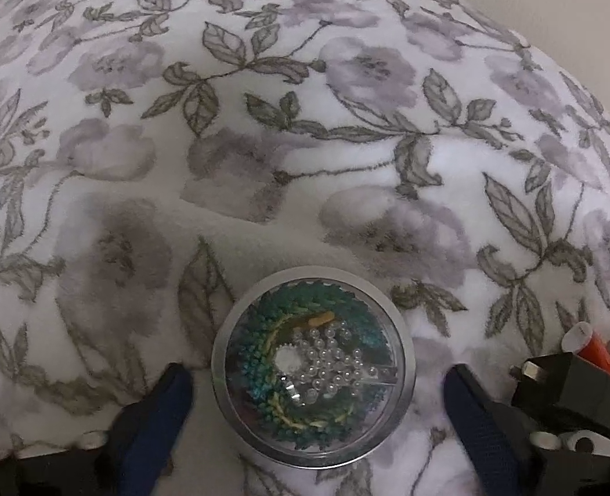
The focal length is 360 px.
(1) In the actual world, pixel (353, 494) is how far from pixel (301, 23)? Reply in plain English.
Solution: Taking depth into account, pixel (353, 494) and pixel (301, 23) are 11.2 in apart.
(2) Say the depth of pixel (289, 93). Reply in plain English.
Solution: The distance from the camera to pixel (289, 93) is 7.6 in.
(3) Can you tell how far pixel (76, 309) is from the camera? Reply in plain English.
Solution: From where the picture was taken, pixel (76, 309) is about 5.4 in away.
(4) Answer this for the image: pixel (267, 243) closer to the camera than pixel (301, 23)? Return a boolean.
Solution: True
